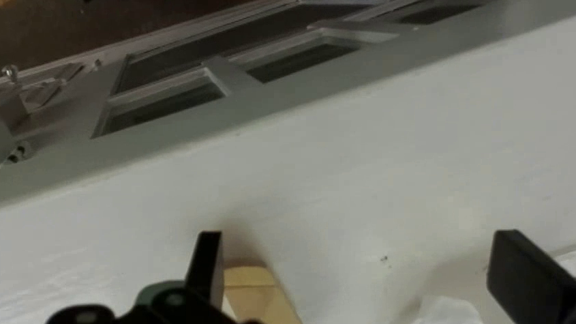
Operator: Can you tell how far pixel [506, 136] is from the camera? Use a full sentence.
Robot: From where the picture was taken, pixel [506, 136] is about 0.237m away.
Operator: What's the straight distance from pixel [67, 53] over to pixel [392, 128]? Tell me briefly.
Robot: Straight-line distance, pixel [67, 53] to pixel [392, 128]: 1.124m.
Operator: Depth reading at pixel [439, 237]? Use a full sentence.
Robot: Pixel [439, 237] appears at a camera distance of 0.244m.
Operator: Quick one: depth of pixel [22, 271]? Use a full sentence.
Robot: Along the camera's viewing axis, pixel [22, 271] is 0.194m out.
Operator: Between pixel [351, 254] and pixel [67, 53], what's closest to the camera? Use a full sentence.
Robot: In the depth comparison of pixel [351, 254] and pixel [67, 53], the closer one is pixel [351, 254].
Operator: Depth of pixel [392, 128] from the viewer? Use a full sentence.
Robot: The range from the camera to pixel [392, 128] is 0.220m.
